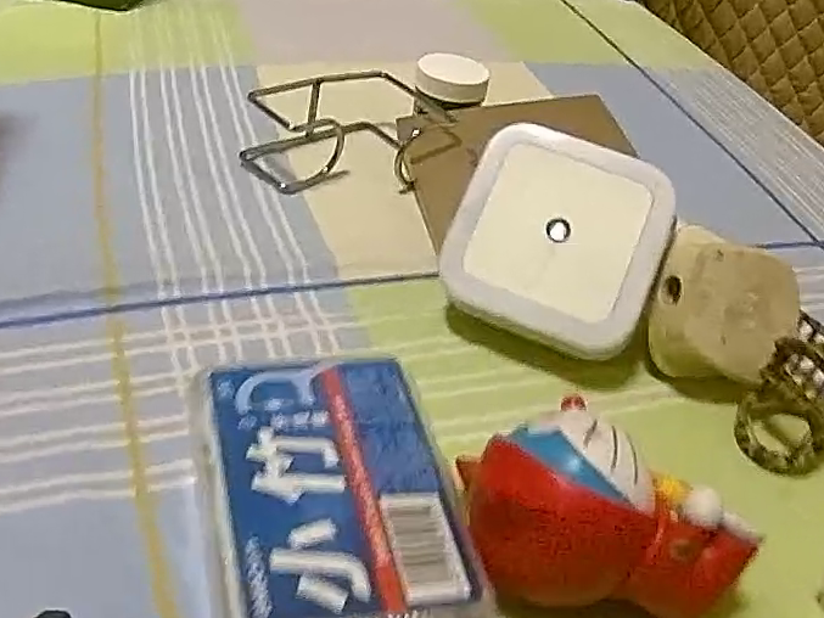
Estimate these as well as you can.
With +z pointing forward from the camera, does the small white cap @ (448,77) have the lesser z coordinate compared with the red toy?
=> No.
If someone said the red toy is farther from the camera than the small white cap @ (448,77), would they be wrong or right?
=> Wrong.
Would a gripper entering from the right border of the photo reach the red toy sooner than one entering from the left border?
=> Yes.
